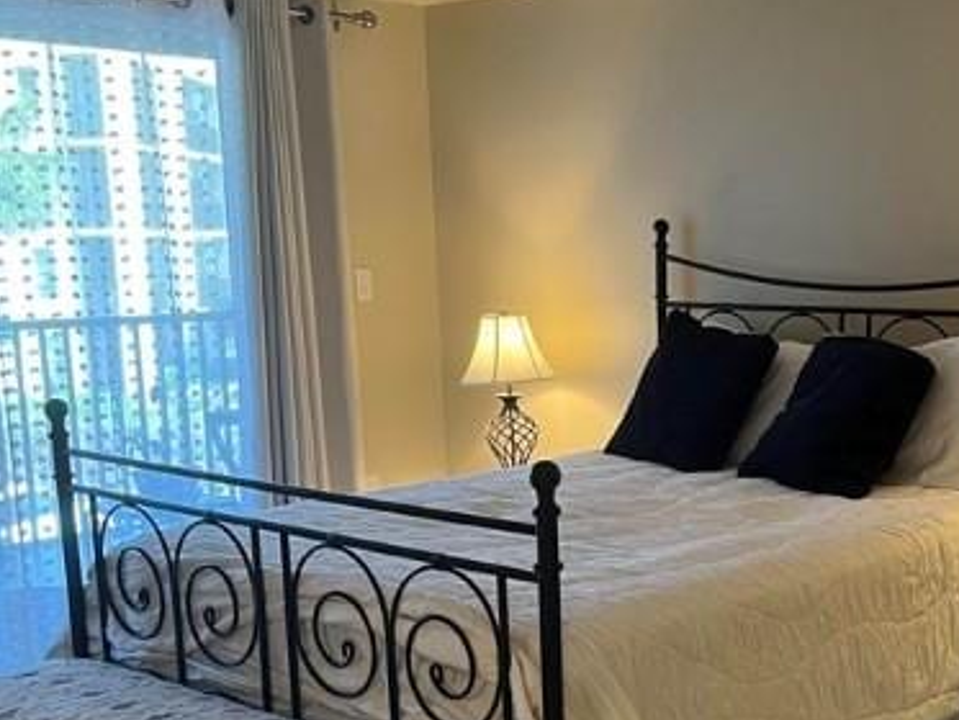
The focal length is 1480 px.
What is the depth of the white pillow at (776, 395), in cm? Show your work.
Endpoints: (797, 341), (740, 463)
True span ~ 39.5 cm
Apparent span = sqrt((797 - 740)**2 + (463 - 341)**2) = 135 px
Depth = focal length * true span / apparent span = 1480 * 39.5 / 135 = 433.0 cm
